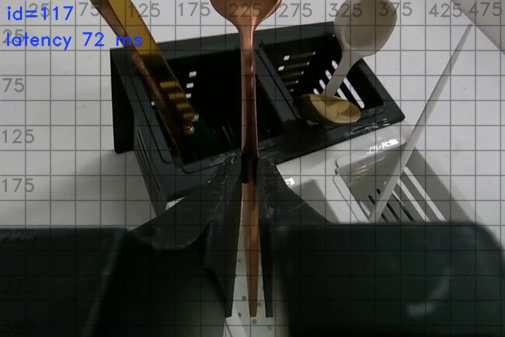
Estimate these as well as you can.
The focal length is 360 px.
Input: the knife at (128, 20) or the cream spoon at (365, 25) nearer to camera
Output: The knife
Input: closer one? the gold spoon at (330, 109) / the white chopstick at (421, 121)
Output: The gold spoon
